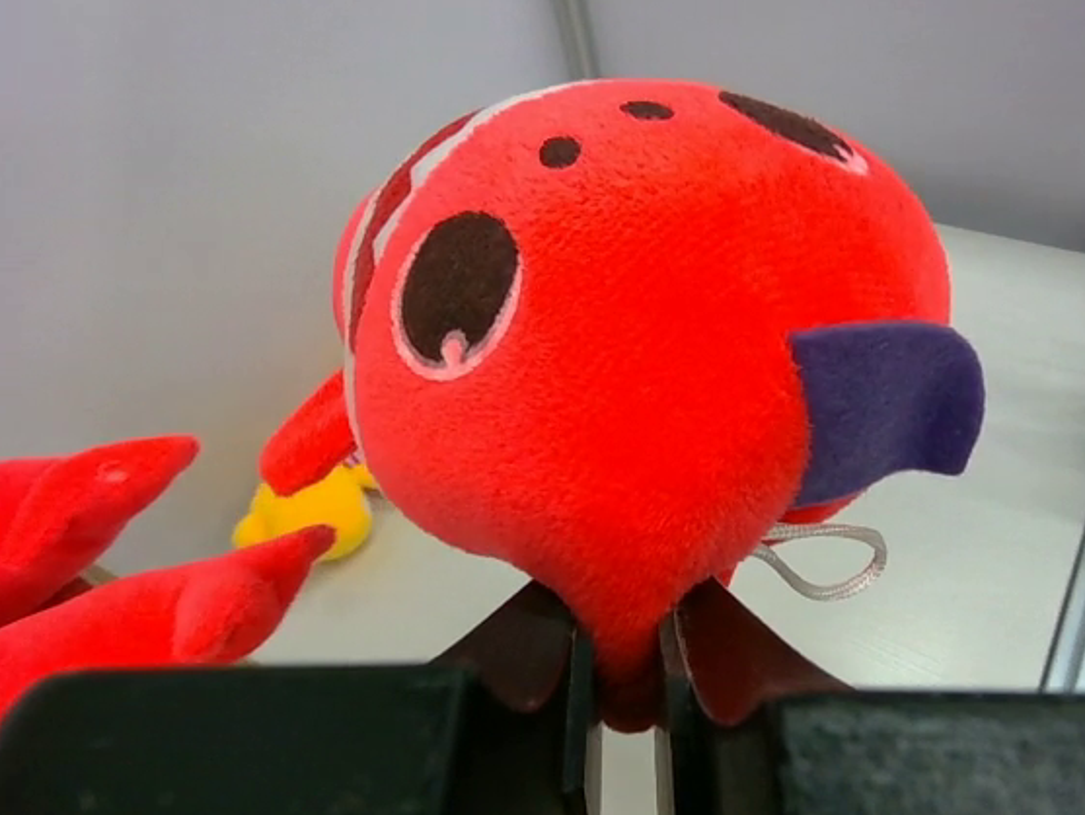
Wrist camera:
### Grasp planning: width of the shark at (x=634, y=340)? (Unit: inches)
roughly 3.3 in

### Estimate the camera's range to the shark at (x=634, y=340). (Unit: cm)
Depth: 8.9 cm.

